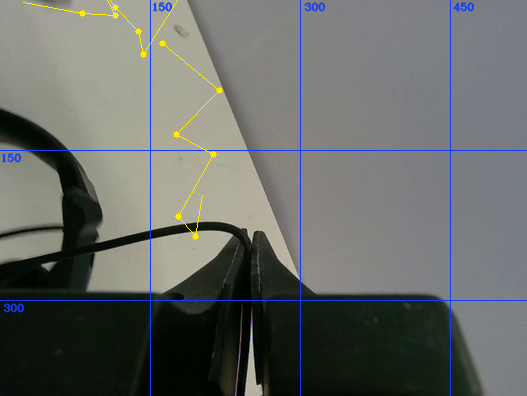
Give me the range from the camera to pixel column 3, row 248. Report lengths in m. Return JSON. {"answer_m": 0.347}
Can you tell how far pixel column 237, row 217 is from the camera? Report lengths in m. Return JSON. {"answer_m": 0.600}
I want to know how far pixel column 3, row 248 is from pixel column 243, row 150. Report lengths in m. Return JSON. {"answer_m": 0.425}
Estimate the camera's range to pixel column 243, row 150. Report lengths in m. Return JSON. {"answer_m": 0.658}
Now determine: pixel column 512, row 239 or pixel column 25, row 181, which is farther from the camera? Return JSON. {"answer": "pixel column 512, row 239"}
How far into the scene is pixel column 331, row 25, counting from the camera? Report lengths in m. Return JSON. {"answer_m": 0.507}
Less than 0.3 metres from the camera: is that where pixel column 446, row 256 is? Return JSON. {"answer": false}
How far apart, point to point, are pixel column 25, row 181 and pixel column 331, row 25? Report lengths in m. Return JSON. {"answer_m": 0.484}
